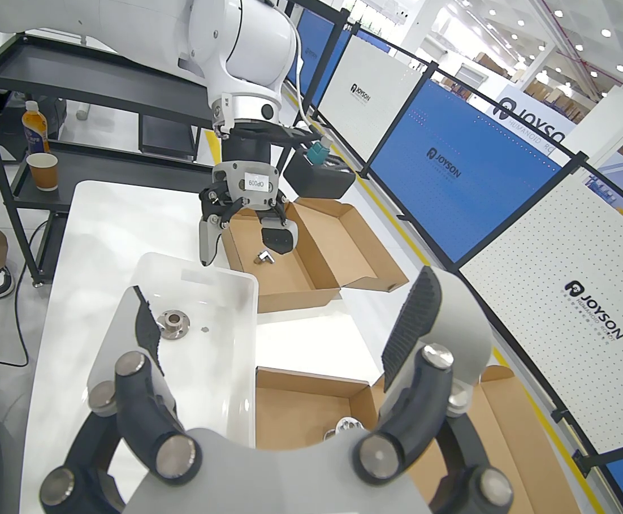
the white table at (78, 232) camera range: 45.3 cm
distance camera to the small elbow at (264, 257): 61.0 cm
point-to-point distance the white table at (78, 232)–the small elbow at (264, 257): 35.8 cm
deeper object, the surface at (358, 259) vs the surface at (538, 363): the surface at (538, 363)
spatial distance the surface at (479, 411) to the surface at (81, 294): 65.6 cm
